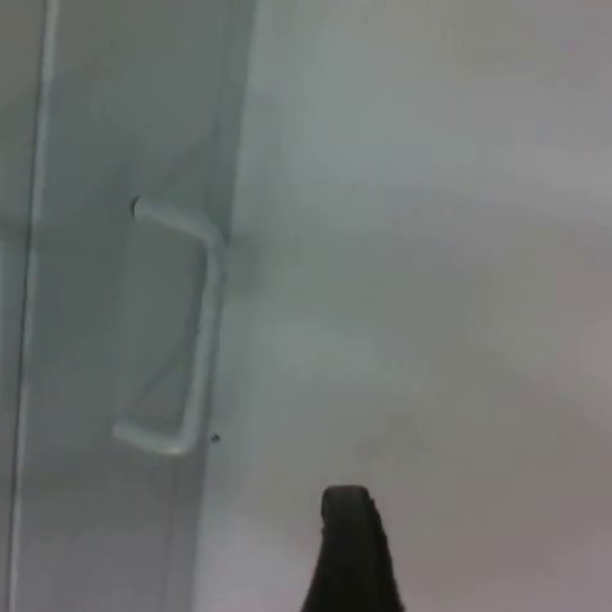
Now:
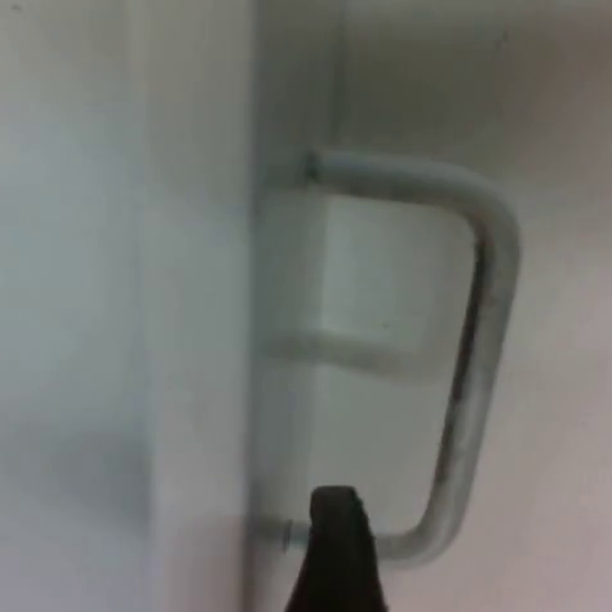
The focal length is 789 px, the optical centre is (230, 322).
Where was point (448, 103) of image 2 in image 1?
out of view
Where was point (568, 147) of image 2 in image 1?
out of view
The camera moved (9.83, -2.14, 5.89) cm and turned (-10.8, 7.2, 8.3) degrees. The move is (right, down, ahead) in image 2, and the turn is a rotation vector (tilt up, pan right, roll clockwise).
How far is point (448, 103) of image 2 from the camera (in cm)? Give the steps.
Match in image 1: out of view, so can't triangulate
Estimated depth ≈ 13.5 cm
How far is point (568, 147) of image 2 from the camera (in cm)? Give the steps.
Match in image 1: out of view, so can't triangulate
Estimated depth ≈ 13.2 cm
